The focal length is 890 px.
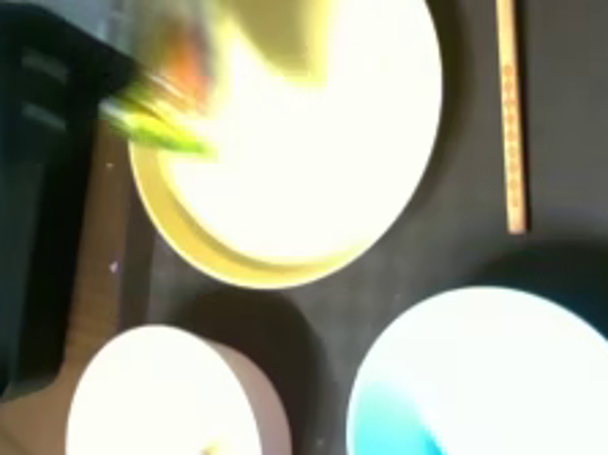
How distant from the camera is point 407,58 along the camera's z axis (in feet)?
1.367

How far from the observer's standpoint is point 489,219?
0.396m

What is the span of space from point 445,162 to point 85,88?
164 mm

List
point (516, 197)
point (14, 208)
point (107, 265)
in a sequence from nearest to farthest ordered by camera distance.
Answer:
point (516, 197) < point (107, 265) < point (14, 208)

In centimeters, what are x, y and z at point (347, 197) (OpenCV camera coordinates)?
(2.0, -1.5, 43.1)

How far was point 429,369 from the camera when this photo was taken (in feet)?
1.254

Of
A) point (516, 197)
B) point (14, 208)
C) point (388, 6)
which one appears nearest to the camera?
point (516, 197)

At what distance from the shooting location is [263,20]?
46.2 centimetres

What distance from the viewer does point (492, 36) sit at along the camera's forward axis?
15.70 inches

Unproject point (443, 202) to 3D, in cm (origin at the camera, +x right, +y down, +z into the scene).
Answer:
(6.2, -1.2, 40.8)

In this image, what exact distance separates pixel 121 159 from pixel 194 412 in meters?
0.153

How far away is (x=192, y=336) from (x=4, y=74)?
0.165m

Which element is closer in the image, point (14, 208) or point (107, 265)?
point (107, 265)

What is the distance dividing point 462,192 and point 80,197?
0.778ft

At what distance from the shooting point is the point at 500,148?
0.395m

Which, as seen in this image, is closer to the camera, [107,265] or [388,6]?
[388,6]

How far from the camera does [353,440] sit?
0.373m

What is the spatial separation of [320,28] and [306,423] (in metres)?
0.195

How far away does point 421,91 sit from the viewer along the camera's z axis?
41.2cm

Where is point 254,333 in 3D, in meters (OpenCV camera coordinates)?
(-0.026, 0.053, 0.457)

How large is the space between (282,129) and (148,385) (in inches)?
5.90

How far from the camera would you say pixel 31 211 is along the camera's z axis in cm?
54.9

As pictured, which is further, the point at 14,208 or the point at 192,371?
the point at 14,208
